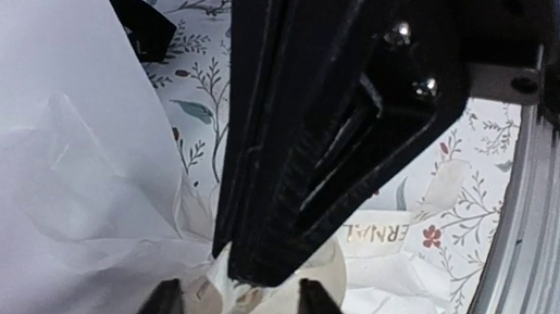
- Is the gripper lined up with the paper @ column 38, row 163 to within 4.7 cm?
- No.
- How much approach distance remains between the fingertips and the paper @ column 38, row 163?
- 6 cm.
